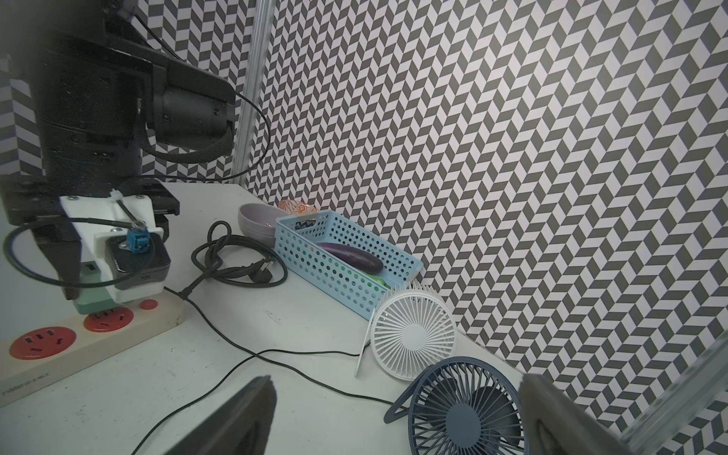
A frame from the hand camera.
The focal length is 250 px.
### If you stood behind the lens, would the blue fan near (465, 410) be on your right compared to the plug near (91, 306)?
yes

### To start with the rightmost of the two items in the image, which should the arm pick up, the blue fan near (465, 410) or the plug near (91, 306)?
the blue fan

